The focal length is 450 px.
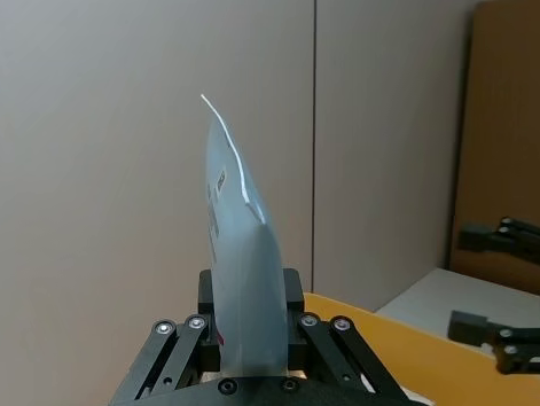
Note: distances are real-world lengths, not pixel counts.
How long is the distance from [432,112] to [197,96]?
1.704 ft

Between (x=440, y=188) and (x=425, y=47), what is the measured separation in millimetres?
278

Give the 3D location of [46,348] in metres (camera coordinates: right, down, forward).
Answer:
(-0.184, 0.120, 0.357)

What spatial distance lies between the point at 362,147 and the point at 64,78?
1.444ft

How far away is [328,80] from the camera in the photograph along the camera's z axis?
1.878 feet

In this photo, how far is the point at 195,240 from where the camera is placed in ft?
1.501

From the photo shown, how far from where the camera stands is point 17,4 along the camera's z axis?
29.4 centimetres

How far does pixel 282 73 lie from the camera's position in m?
0.507

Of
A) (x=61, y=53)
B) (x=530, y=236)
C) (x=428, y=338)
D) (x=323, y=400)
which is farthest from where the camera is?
(x=428, y=338)

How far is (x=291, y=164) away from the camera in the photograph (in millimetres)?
549

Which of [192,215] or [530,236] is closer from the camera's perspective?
[530,236]

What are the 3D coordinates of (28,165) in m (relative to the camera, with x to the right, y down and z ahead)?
(-0.179, -0.028, 0.320)

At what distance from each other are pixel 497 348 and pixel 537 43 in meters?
0.705

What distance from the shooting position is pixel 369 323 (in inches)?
21.54

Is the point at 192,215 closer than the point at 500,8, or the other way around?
the point at 192,215

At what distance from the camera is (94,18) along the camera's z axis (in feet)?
1.105

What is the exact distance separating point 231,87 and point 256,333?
0.356 m

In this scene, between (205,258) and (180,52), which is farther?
(205,258)

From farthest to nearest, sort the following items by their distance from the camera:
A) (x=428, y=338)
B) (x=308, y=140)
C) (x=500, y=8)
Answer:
(x=500, y=8) → (x=308, y=140) → (x=428, y=338)

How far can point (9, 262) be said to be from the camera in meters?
0.322

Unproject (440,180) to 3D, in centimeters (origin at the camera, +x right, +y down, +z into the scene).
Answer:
(32.3, -4.3, 88.4)

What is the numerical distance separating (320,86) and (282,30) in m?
0.095

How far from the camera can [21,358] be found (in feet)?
1.123
